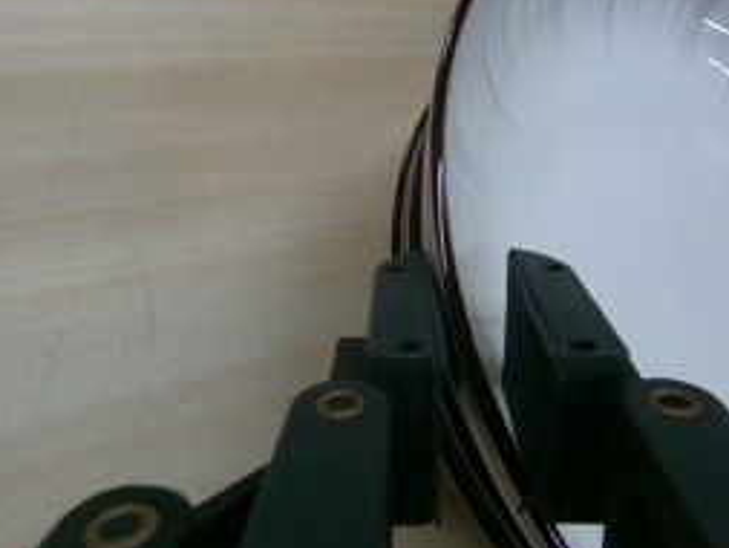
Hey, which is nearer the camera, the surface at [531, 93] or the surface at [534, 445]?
The surface at [534, 445].
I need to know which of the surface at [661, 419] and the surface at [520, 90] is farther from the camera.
The surface at [520, 90].
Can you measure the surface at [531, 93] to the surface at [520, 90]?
0.4 cm.
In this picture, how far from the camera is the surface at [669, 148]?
18.1 cm.
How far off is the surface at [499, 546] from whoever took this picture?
10.1 cm.
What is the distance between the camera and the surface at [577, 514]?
7.9 cm.
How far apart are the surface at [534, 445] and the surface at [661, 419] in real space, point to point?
2.2 cm.
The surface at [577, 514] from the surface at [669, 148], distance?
14.0 cm.
